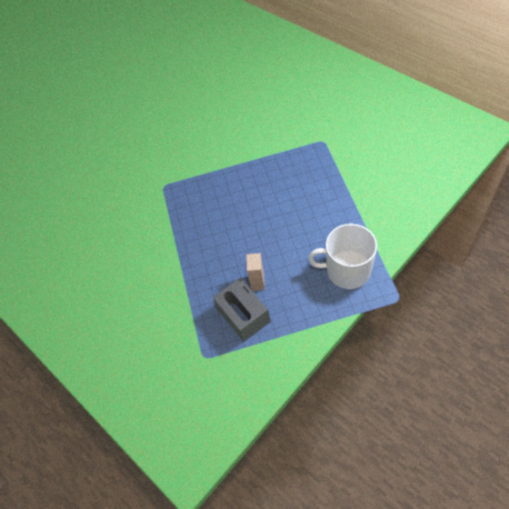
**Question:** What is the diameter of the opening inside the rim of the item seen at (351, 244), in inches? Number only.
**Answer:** 4

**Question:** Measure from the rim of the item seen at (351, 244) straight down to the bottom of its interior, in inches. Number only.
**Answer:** 4

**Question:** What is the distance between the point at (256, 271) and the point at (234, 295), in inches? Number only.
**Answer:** 3

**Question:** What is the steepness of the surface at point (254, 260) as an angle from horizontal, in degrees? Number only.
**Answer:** 0

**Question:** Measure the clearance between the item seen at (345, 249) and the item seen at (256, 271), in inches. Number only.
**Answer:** 4

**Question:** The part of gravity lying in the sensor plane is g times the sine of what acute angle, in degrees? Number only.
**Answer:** 32

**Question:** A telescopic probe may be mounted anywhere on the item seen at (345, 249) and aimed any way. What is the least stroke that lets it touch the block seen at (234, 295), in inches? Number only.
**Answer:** 5

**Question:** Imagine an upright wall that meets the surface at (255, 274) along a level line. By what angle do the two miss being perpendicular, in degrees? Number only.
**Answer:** 88

